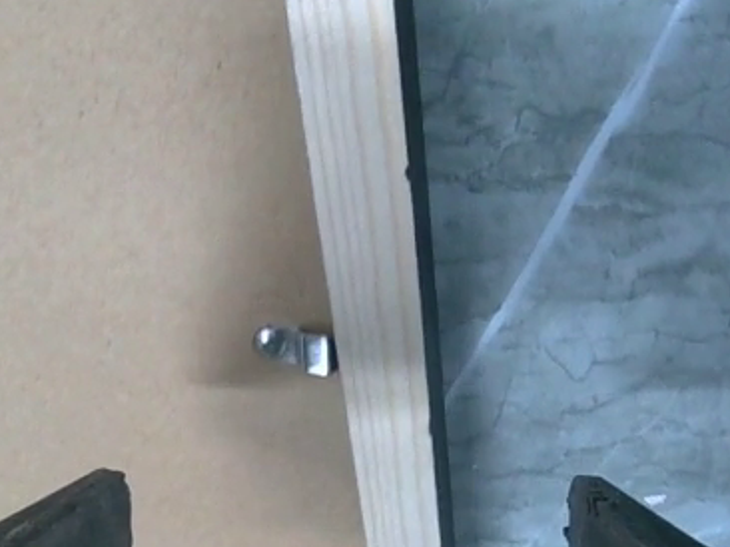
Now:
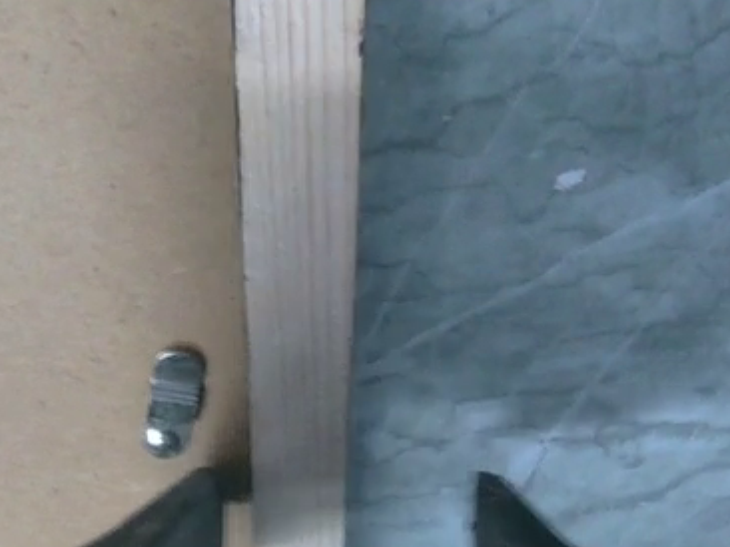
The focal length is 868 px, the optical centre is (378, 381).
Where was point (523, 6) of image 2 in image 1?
[618, 398]
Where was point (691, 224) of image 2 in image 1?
out of view
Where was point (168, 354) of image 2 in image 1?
moved
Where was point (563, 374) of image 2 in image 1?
out of view
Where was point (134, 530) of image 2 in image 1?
on the gripper
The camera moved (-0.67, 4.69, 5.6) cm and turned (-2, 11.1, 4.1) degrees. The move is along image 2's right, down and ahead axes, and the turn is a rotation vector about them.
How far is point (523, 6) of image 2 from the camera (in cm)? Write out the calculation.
In image 1: (618, 398)
Lens distortion: small
With the camera's turn undone = (618, 398) rotated by (2, -11.1, -4.1) degrees = (444, 357)
Parallax in y = 357 − 6 = 351 px
Pixels from centre = 357 − 381 = -24 px
Depth = (focal length × move down − pixels from centre × move ahead) ÷ parallax = (868 × 4.69 − (-24) × 5.6) ÷ 351 = (4070.92 − (-134.4)) ÷ 351 = 4205.32 ÷ 351 = 12.0 cm
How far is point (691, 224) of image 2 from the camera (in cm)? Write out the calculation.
In image 1: out of view, so can't triangulate
Estimated depth ≈ 13.9 cm
